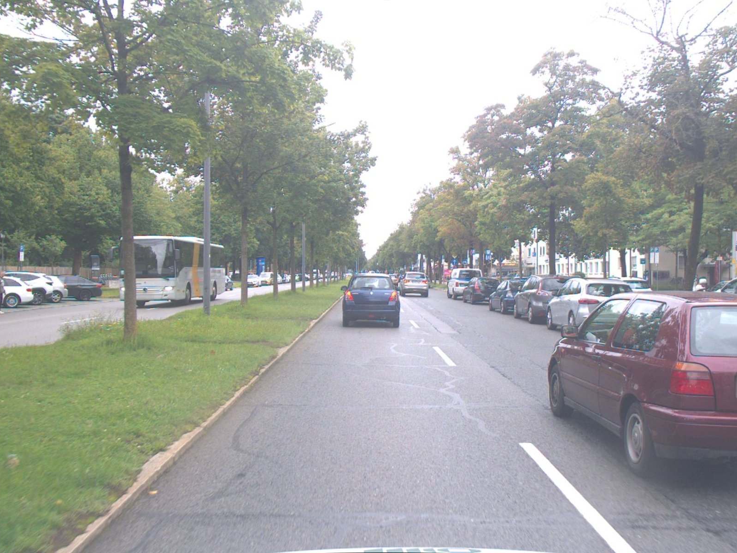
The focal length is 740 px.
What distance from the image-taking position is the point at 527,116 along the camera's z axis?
32888 millimetres

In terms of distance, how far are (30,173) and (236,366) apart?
3618 cm

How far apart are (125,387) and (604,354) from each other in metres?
5.36

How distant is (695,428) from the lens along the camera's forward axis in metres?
4.84

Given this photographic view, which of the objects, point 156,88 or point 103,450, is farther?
point 156,88

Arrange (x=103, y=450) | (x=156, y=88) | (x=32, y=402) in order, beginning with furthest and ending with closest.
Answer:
(x=156, y=88)
(x=32, y=402)
(x=103, y=450)

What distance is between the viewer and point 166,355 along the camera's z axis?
11.4 metres

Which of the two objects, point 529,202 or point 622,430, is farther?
point 529,202

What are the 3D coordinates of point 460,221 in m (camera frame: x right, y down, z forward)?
(7.55, -4.29, 60.95)

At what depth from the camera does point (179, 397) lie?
7994mm

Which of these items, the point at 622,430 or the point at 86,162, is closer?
the point at 622,430

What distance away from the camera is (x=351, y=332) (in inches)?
775

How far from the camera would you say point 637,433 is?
5.92m

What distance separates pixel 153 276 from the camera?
34611 millimetres

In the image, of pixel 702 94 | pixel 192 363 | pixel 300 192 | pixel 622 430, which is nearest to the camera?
pixel 622 430

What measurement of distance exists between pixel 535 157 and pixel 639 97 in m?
15.1

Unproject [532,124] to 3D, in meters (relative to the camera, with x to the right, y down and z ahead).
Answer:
(7.21, -6.39, 32.56)

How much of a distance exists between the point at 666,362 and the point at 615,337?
152 cm

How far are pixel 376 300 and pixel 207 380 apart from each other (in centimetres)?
1183

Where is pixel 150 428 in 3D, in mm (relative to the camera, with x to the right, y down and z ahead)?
(-1890, 1254, 6505)

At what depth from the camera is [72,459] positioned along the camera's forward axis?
5376mm

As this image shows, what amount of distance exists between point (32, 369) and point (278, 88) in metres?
5.86

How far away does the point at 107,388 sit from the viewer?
873cm
